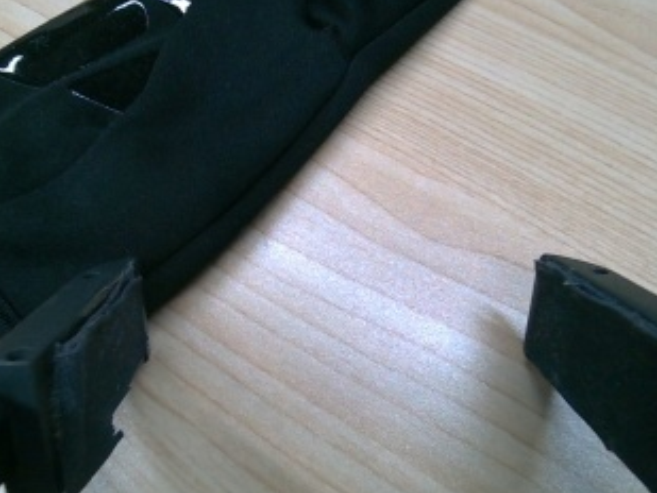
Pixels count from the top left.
1. From the camera, how far is the glove at (132, 128) in meters? Tell me briefly.
Roughly 0.101 metres from the viewpoint.
2. How much distance lies between the glove at (132, 128) and the spot at (111, 18), point to point in meters? Answer in a sentence.
It's about 0.050 metres.
3. Tell me how far it is between the spot at (581, 98) and the spot at (575, 32). In meters, please. Tell me briefly.
roughly 0.032 metres
4. How far off is the spot at (109, 113) from whoever took this picture in meters? Tell me briefly.
Roughly 0.106 metres.
5. How far back from the lens is the spot at (575, 32) in meters? Tell me briefly.
Around 0.161 metres.
6. I wonder if the spot at (152, 277) is further away from the camera than the spot at (581, 98).
No.
7. What's the as-the-crow-flies distance from the spot at (615, 290) to the spot at (109, 113) in meters? Answer in a sentence.
They're about 0.109 metres apart.
8. Estimate how far from the lens the spot at (111, 18) is. In meters, please. Answer in a sentence.
The camera is 0.127 metres from the spot at (111, 18).
